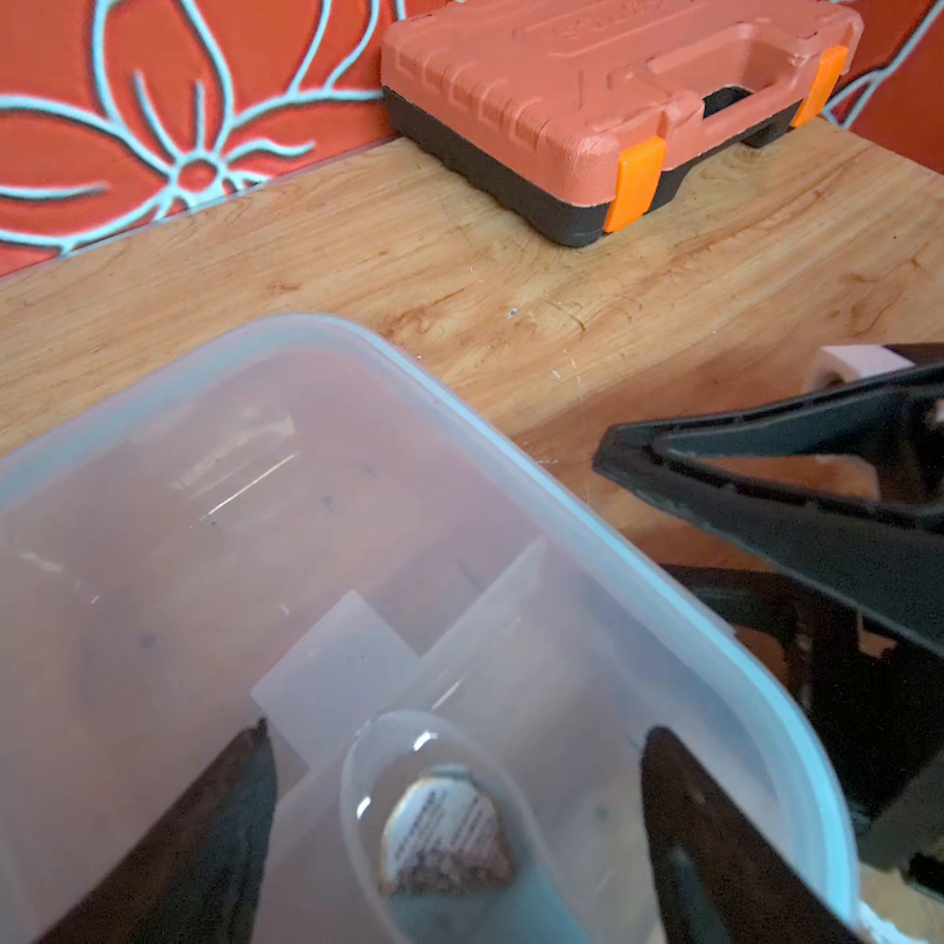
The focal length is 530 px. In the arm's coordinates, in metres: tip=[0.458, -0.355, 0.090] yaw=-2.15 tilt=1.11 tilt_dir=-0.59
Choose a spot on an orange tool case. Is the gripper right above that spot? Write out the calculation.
Orange tool case: pixel (569, 103)
Where the gripper would land: (447, 802)
Offset right in the image ≈ 0.063 m
Offset up in the image ≈ 0.282 m
Image right, in the arm's axes = (cos(yaw), sin(yaw)) = (cos(-2.15), sin(-2.15)) = (-0.547, -0.837)
Image up, in the arm's axes = (-sin(yaw), cos(yaw)) = (0.837, -0.547)
Move = offset right × image right + offset up × image up = 0.063 × (-0.547, -0.837) + 0.282 × (0.837, -0.547) = (0.202, -0.207) m
Goal = tip + move = (0.458, -0.355) + (0.202, -0.207) = (0.660, -0.562) m
Distance to move = √(0.202² + (-0.207)²) = 0.289 m
Lined up (within 0.02 m)? 0.289 ≥ 0.02, so no
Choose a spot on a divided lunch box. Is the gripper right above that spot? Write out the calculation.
Divided lunch box: pixel (276, 542)
Where the gripper would land: (447, 802)
Offset right in the image ≈ -0.064 m
Offset up in the image ≈ 0.079 m
Image right, in the arm's axes = (cos(yaw), sin(yaw)) = (cos(-2.15), sin(-2.15)) = (-0.547, -0.837)
Image up, in the arm's axes = (-sin(yaw), cos(yaw)) = (0.837, -0.547)
Move = offset right × image right + offset up × image up = -0.064 × (-0.547, -0.837) + 0.079 × (0.837, -0.547) = (0.101, 0.010) m
Goal = tip + move = (0.458, -0.355) + (0.101, 0.010) = (0.559, -0.345) m
Distance to move = √(0.101² + 0.010²) = 0.101 m
Lined up (within 0.02 m)? 0.101 ≥ 0.02, so no
